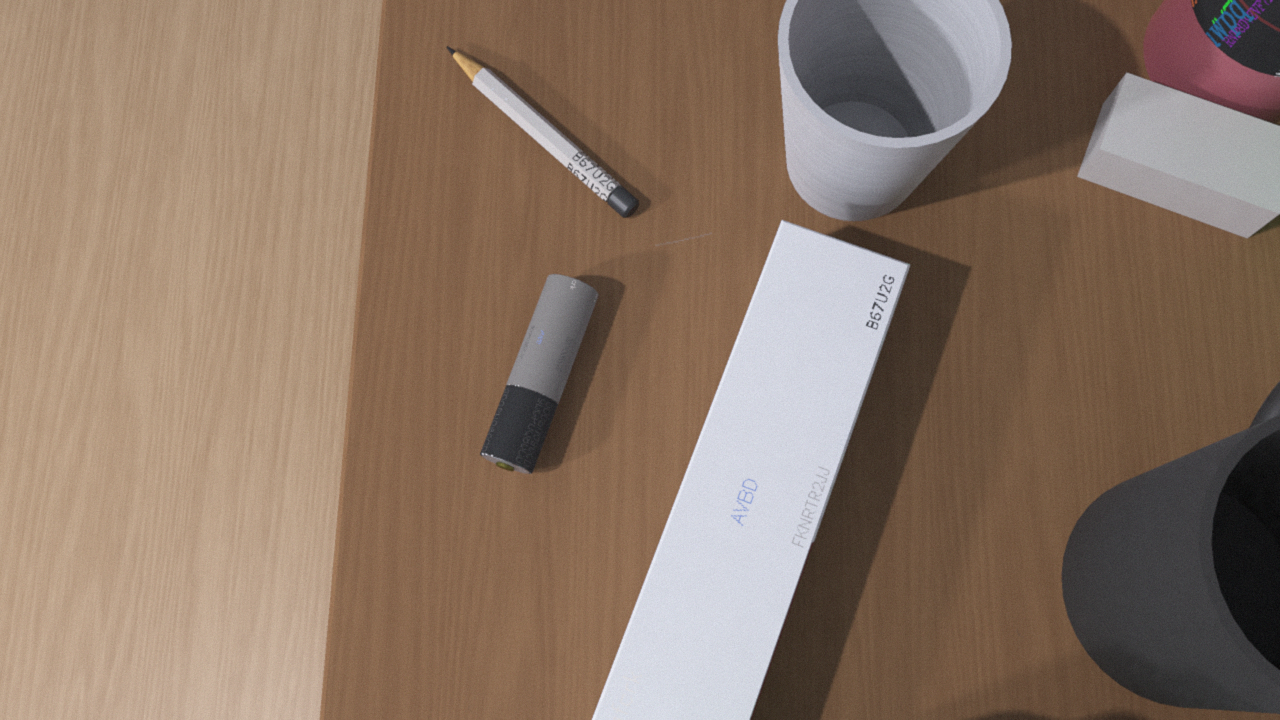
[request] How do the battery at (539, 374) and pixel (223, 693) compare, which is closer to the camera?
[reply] The battery at (539, 374)
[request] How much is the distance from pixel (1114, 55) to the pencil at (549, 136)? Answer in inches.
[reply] Around 8.1 inches
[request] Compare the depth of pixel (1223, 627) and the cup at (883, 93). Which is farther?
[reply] The cup at (883, 93)
